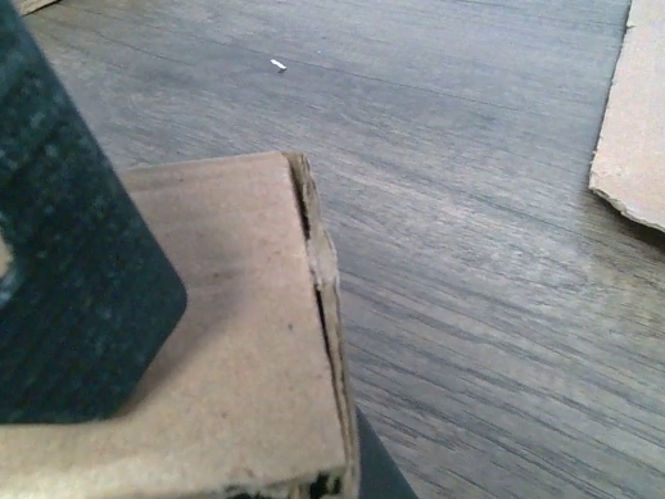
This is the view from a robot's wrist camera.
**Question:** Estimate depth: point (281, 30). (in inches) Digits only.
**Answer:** 12.9

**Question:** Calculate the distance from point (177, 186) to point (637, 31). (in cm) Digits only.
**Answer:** 34.7

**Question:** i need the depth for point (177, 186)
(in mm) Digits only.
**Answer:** 72

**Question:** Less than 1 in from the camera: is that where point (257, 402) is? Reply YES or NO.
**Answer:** NO.

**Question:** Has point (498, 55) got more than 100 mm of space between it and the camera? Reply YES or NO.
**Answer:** YES.

